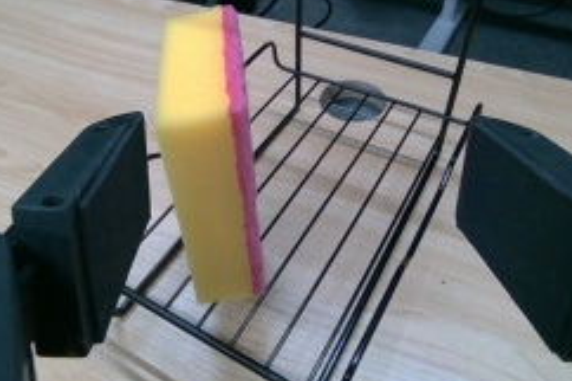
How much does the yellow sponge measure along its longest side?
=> Roughly 4.9 inches
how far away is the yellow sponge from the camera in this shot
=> Roughly 6.7 inches
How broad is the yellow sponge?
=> Roughly 1.1 inches
